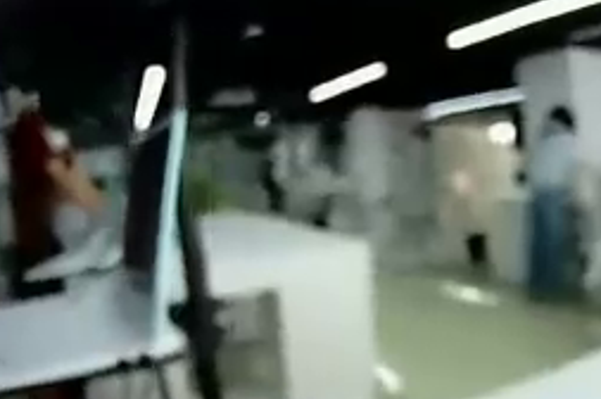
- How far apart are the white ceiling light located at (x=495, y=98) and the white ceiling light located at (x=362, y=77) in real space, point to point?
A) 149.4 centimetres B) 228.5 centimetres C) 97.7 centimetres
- A
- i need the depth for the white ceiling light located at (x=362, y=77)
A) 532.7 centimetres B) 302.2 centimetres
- A
